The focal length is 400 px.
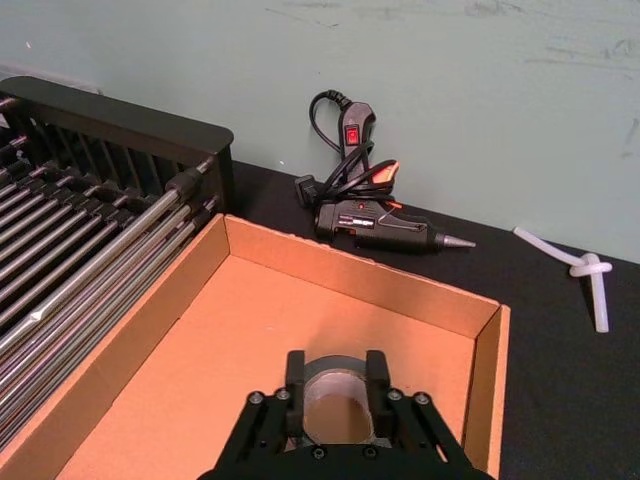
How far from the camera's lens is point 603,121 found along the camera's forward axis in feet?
0.830

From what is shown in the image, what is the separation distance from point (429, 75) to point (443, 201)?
110mm

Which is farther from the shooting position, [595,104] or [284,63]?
[284,63]

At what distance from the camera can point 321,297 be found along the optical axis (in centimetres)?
28.4

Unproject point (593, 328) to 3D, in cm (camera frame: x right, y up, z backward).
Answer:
(19.0, -5.8, -27.3)

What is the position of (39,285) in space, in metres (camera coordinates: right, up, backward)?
(-0.193, -0.027, -0.266)

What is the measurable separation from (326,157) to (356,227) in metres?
0.085

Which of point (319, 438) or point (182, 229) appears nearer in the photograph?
point (319, 438)

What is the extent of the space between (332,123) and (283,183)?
0.081 meters

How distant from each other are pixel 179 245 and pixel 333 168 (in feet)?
0.530

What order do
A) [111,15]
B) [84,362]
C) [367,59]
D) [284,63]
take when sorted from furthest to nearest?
[111,15] > [284,63] > [367,59] > [84,362]

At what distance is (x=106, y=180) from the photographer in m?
0.341

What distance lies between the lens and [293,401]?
0.505ft

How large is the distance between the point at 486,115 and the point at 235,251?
0.687ft

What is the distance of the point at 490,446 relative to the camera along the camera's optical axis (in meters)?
0.176

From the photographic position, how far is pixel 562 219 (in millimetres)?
311

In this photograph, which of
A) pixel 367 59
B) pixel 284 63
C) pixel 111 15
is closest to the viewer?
pixel 367 59

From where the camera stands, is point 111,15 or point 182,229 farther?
point 111,15

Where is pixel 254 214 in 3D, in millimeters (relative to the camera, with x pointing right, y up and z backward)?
(-60, 27, -346)

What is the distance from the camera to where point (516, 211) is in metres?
0.323

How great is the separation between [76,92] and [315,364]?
0.928ft

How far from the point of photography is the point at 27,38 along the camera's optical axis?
0.404m

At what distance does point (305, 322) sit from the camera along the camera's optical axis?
0.269m
